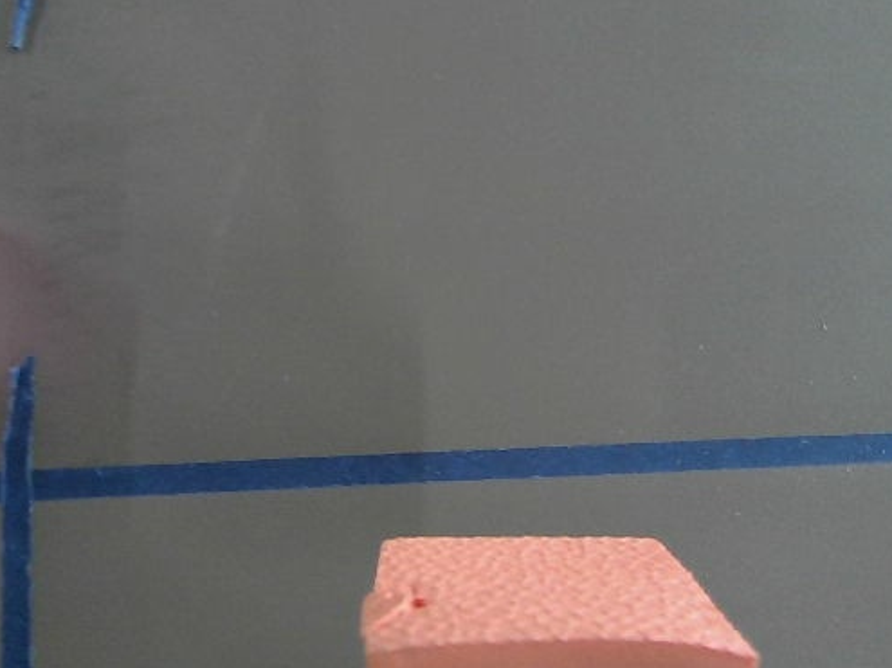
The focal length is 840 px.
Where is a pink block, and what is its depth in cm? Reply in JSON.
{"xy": [471, 620], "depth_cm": 12.2}
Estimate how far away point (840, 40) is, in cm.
30.2
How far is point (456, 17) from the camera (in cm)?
29.6
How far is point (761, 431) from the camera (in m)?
0.281
